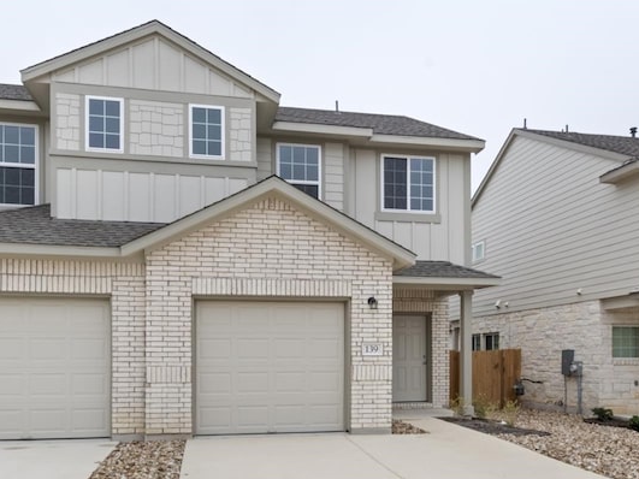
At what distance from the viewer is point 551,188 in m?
17.4

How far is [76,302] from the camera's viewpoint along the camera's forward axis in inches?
397

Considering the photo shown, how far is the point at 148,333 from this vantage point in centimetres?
979

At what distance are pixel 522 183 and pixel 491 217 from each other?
2.20 metres

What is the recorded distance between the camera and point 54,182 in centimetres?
1104

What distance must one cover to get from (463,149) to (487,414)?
6010 mm

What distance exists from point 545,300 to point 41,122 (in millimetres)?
13472

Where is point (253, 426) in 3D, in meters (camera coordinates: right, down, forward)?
(-1.10, 3.09, 10.33)

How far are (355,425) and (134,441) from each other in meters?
3.59

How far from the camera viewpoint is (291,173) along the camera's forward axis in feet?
44.7

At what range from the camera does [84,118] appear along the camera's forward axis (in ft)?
37.0

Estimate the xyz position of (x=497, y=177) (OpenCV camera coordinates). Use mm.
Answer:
(5828, -2031, 20608)

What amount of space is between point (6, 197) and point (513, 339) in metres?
14.3

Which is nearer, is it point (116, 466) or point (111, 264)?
point (116, 466)

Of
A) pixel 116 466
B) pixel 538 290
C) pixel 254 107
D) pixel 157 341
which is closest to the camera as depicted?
pixel 116 466

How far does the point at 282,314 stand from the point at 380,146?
17.6 ft

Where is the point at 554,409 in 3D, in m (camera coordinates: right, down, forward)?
(5.97, 4.33, 16.08)

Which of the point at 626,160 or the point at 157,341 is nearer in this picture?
the point at 157,341

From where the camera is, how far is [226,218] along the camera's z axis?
33.4 ft

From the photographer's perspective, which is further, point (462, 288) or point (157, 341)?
point (462, 288)

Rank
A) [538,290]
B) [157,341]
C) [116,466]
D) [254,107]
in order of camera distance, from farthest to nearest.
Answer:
[538,290] → [254,107] → [157,341] → [116,466]

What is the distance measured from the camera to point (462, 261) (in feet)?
47.8

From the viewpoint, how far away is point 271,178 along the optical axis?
33.3 feet
